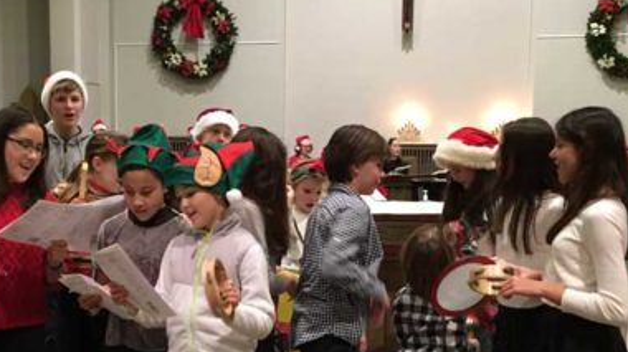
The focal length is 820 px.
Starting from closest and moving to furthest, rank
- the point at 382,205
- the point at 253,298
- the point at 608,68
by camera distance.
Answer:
the point at 253,298, the point at 382,205, the point at 608,68

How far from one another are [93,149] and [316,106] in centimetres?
739

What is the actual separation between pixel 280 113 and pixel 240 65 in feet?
2.56

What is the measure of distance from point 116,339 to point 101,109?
329 inches

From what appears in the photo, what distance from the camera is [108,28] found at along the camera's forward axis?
34.3 ft

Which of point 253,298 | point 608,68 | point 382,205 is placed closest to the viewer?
point 253,298

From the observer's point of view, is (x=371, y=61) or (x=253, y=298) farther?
(x=371, y=61)

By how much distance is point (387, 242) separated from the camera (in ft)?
13.4

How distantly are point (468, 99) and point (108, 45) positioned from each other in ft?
15.1

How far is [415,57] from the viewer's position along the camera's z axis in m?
9.93

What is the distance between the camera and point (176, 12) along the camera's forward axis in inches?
400

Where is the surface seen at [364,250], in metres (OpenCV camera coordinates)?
(0.15, 0.23, 2.56)

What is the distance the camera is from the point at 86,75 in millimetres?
9916

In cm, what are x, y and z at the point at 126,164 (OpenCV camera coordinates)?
(-54, -3, 230)

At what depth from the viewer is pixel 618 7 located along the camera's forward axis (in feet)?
30.4

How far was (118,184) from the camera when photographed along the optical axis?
2.87m

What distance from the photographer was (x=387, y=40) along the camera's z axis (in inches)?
393

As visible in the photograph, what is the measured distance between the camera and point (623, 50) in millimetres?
9392

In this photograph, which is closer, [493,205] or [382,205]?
[493,205]

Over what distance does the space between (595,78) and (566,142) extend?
25.5 ft

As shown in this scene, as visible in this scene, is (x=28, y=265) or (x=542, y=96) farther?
(x=542, y=96)

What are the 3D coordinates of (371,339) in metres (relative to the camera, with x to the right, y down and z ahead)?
(0.28, 0.81, 4.06)

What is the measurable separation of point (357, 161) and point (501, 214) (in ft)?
1.51
